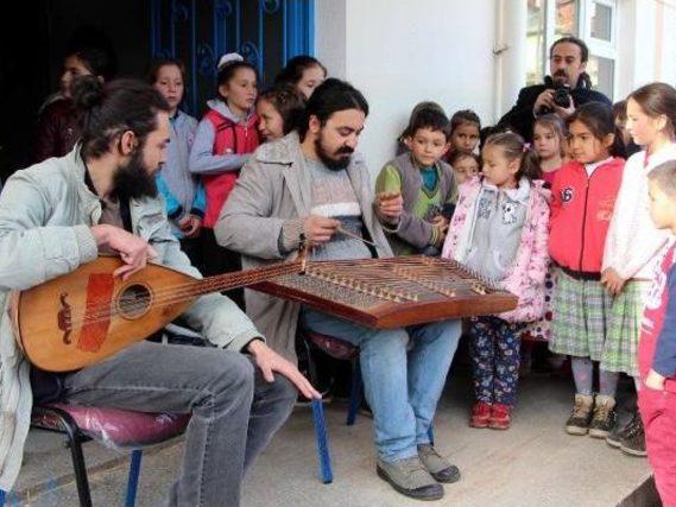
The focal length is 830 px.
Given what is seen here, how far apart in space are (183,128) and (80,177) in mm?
1737

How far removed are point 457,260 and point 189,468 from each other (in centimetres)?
184

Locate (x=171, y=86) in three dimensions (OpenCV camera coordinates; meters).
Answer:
(-0.80, -0.81, 3.98)

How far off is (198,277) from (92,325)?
408 millimetres

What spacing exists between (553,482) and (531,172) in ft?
5.21

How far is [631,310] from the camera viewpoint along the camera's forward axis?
3.42 metres

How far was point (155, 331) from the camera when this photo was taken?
7.79ft

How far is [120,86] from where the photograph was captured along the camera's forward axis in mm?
2366

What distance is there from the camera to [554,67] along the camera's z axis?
17.3 feet

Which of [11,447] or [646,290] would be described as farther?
[646,290]

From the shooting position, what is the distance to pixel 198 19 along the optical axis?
460 centimetres

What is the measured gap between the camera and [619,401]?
3941 millimetres

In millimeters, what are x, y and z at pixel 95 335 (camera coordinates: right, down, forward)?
(-643, 218, 2195)

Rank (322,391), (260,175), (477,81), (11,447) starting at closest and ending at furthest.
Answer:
1. (11,447)
2. (260,175)
3. (322,391)
4. (477,81)

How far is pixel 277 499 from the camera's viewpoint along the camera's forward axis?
289 centimetres

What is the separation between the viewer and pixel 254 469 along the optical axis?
3.11 metres

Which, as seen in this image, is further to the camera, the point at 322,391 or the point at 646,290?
the point at 322,391

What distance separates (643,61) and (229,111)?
620cm

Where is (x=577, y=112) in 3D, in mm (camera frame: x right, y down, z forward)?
(1050, -618, 3608)

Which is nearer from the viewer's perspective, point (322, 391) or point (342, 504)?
point (342, 504)

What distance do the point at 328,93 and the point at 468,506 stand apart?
1655 mm

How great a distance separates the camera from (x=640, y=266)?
332cm

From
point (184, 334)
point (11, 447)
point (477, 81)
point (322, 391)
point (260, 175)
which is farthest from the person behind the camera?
point (477, 81)
